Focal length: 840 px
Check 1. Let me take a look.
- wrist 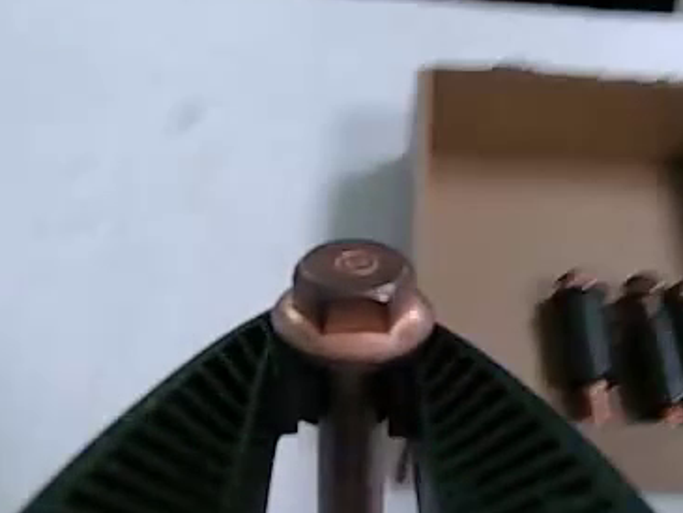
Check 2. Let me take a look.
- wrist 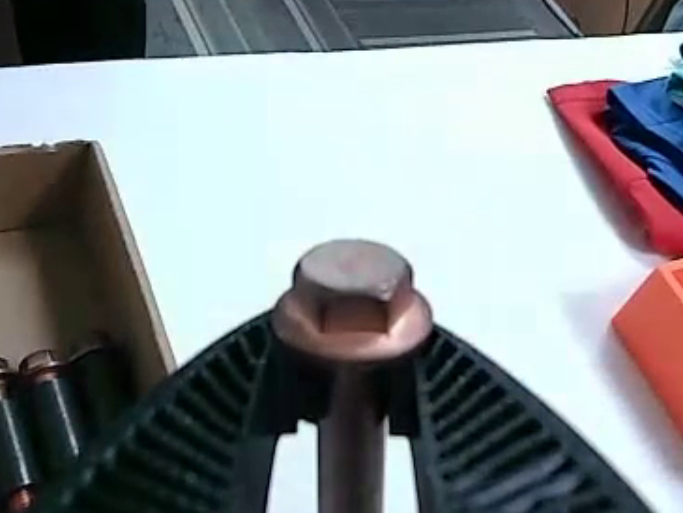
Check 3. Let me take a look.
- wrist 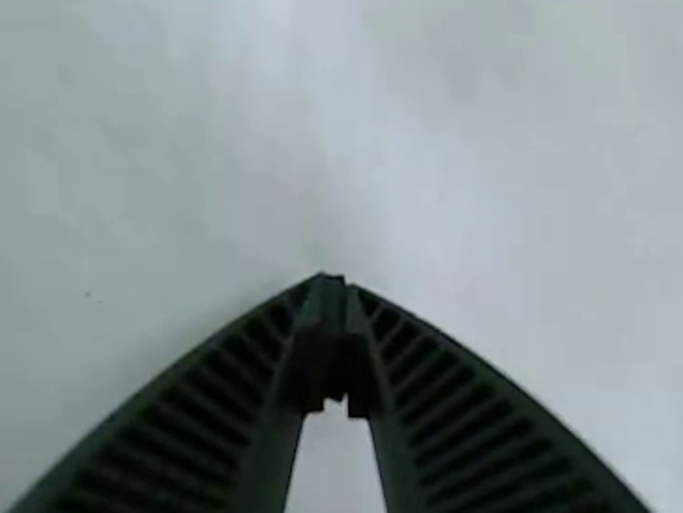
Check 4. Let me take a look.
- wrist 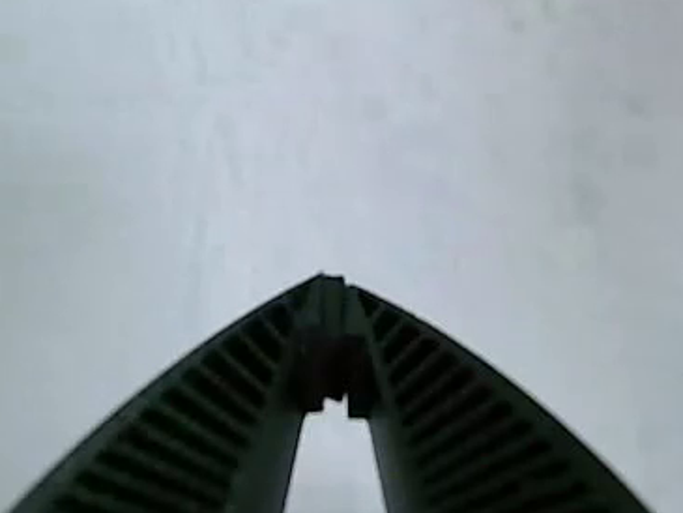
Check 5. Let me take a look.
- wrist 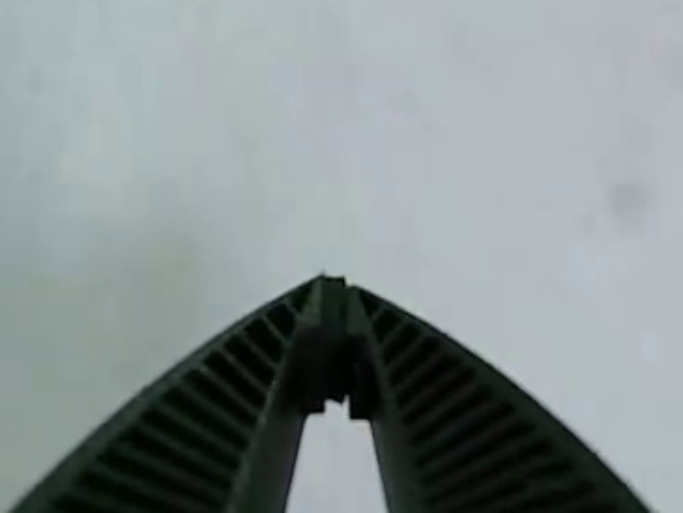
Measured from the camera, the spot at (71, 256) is 0.203 meters away.
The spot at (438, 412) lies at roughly 0.100 meters from the camera.
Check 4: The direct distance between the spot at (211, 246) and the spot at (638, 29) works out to 0.165 meters.
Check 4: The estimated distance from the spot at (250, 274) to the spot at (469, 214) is 0.078 meters.
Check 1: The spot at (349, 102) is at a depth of 0.431 meters.
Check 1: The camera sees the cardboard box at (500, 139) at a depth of 0.399 meters.
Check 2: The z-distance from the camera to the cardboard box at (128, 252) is 0.361 meters.
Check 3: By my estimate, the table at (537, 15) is 0.125 meters from the camera.
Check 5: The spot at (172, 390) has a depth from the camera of 0.107 meters.
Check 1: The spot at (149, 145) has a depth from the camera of 0.410 meters.
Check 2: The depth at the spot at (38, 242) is 0.401 meters.
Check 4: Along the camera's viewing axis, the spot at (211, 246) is 0.297 meters out.
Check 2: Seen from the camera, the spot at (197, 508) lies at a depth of 0.092 meters.
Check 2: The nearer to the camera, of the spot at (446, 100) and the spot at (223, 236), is the spot at (223, 236).
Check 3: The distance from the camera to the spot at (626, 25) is 0.123 meters.
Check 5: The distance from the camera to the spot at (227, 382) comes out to 0.111 meters.
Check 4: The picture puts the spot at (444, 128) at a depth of 0.288 meters.
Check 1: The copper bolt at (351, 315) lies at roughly 0.116 meters from the camera.
